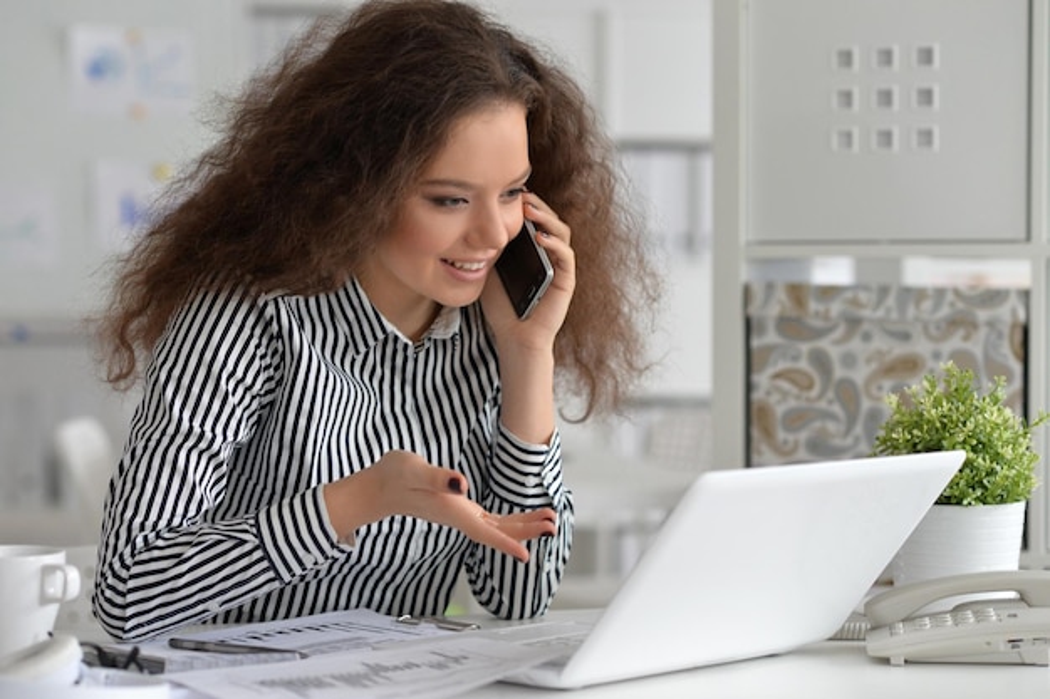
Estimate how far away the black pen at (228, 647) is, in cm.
278.7
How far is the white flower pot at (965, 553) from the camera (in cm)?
302.0
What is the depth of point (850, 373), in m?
3.922
